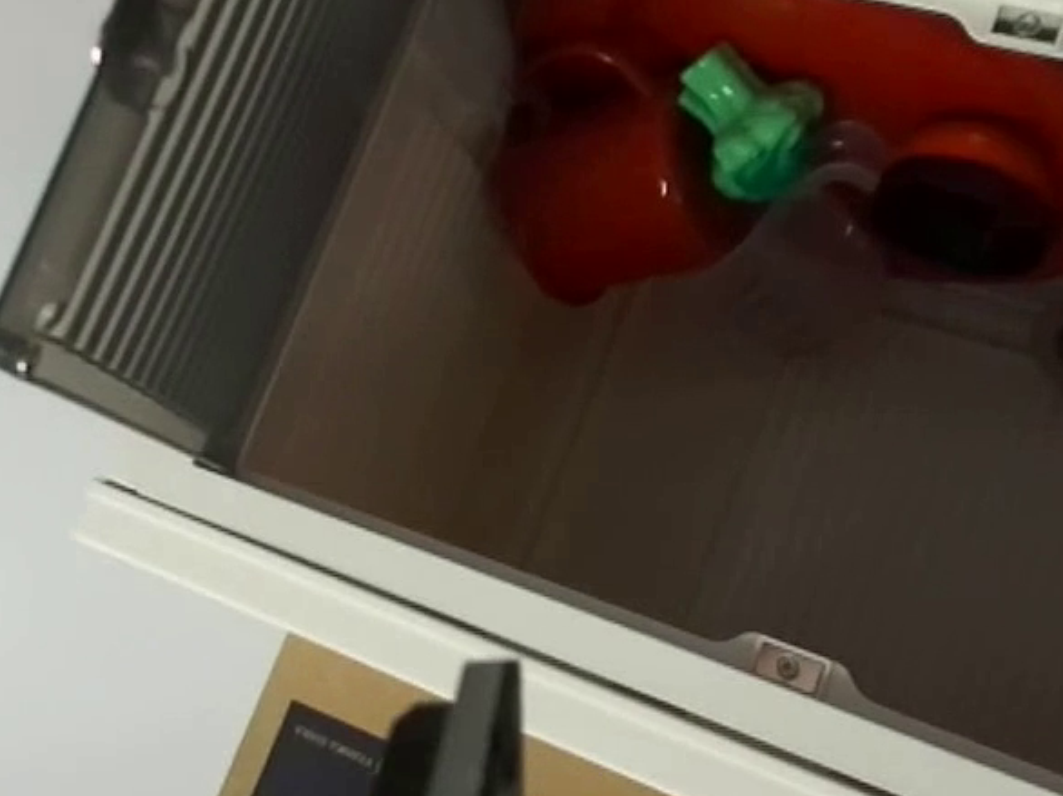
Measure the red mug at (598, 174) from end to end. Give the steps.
Actual size ≈ 10.0 cm
Edges: (533, 62), (658, 277)
Apparent size = √((658 − 533)² + (277 − 62)²) = 249 px
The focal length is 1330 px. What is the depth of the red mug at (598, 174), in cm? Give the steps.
Depth = focal length × actual size ÷ apparent size = 1330 × 10.0 ÷ 249 = 53.4 cm
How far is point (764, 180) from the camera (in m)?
0.519
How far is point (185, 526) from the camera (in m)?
0.411
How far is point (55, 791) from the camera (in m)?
0.753
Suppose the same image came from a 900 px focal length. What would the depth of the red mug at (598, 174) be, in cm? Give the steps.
Depth = focal length × actual size ÷ apparent size = 900 × 10.0 ÷ 249 = 36.1 cm
